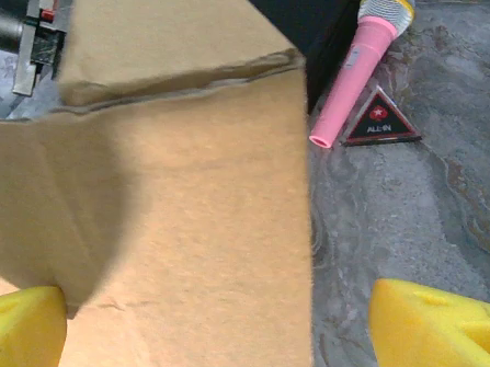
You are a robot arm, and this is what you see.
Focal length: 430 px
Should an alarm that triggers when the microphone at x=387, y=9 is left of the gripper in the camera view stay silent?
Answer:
yes
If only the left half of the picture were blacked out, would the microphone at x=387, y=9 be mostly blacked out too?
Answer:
no
